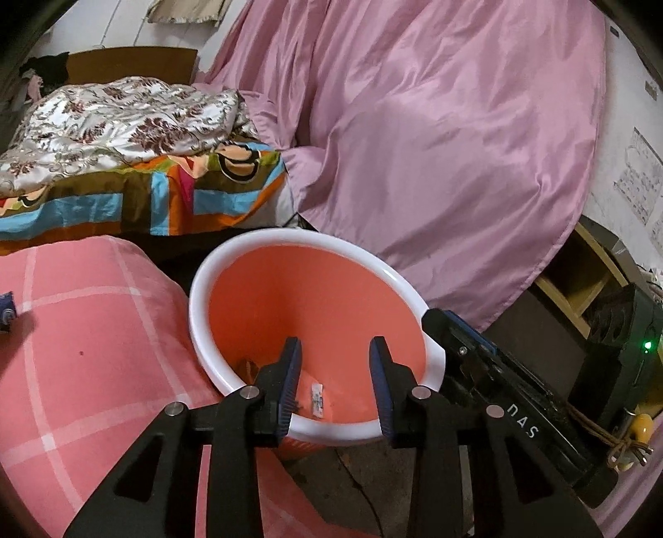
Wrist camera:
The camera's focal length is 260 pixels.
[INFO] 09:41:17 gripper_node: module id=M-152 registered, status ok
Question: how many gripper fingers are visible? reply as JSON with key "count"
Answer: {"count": 2}

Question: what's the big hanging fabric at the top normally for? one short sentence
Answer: It's normally hung up to cover or screen off an area.

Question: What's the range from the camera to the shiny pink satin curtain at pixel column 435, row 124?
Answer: about 38.8 centimetres

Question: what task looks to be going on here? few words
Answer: Putting items in or taking them out of a bin

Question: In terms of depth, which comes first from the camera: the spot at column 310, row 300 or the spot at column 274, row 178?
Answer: the spot at column 310, row 300

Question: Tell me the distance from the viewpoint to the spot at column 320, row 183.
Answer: about 57.4 centimetres

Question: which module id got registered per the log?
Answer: M-152

